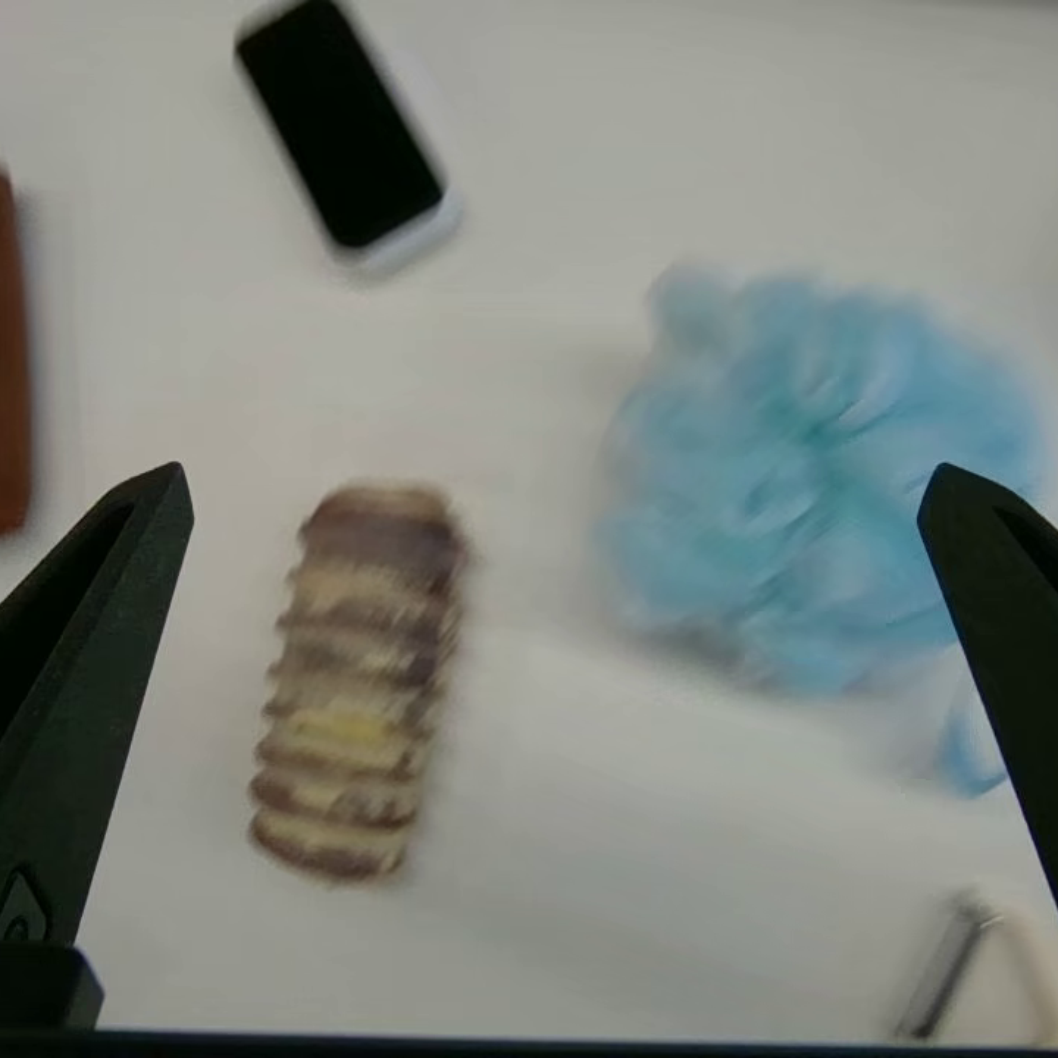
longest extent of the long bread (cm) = 15.3
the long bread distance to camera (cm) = 36.3
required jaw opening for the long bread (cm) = 6.9
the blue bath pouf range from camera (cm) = 29.3
